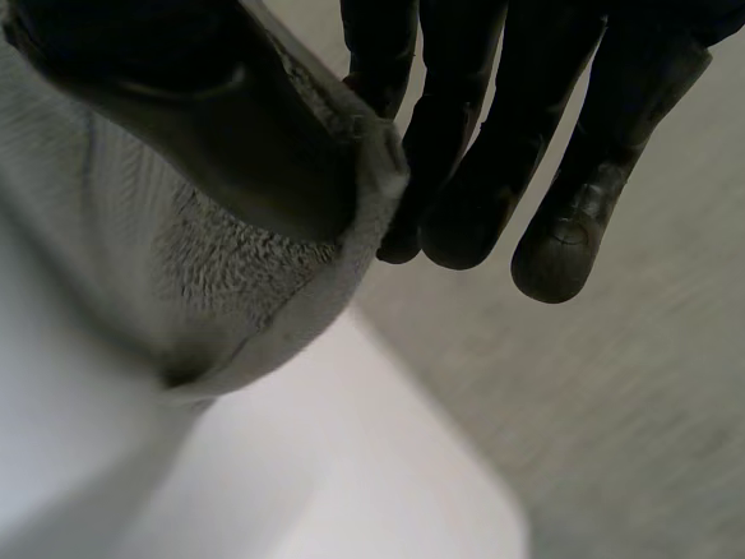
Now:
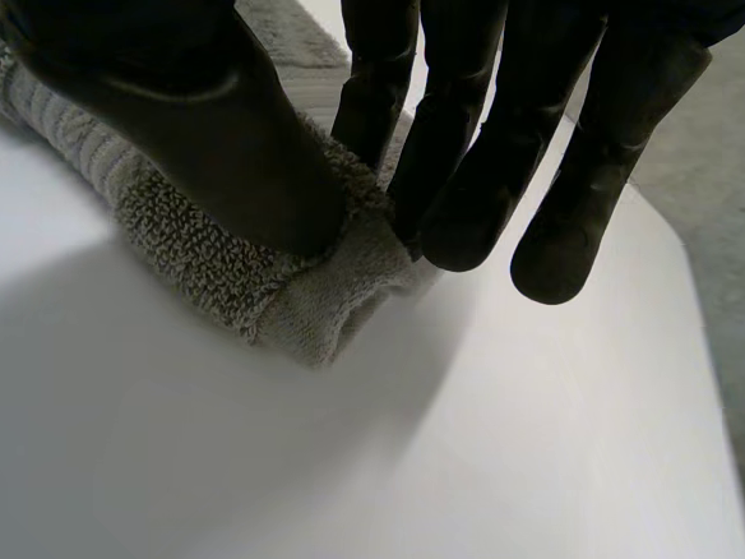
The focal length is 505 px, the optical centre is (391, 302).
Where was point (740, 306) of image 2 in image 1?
out of view
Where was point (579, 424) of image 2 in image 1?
out of view
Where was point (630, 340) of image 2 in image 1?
out of view
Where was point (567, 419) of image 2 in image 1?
out of view
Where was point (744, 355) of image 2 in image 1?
out of view
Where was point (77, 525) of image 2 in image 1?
out of view
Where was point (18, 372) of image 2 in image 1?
out of view
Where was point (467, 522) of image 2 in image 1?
out of view
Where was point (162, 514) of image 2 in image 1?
out of view
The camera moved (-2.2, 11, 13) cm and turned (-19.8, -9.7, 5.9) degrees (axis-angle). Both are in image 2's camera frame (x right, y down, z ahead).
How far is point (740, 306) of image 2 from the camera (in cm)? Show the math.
In image 1: out of view, so can't triangulate
Depth ≈ 62.7 cm
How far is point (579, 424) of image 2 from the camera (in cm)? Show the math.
In image 1: out of view, so can't triangulate
Depth ≈ 21.6 cm
